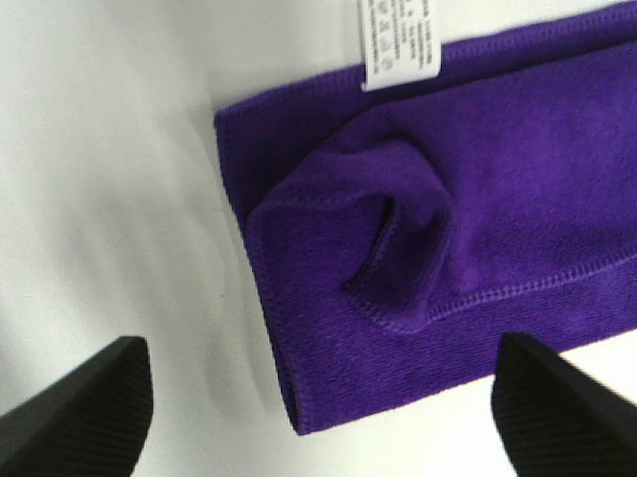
### Is the towel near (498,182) on the left or right of the gripper as seen in the photo?
right

### How far the fingers are from the tag? Give it in cm. Leave out the unit.
12.1

### How much further along its pointing direction must the tool tip go to reach the level of the towel? Give it in cm. Leave out the unit.
8.3

### I'd like to know the vertical offset, gripper frame, from my fingers' line to the towel. Give it in cm. Leave out the unit. Use signs: + is down.
-2.2

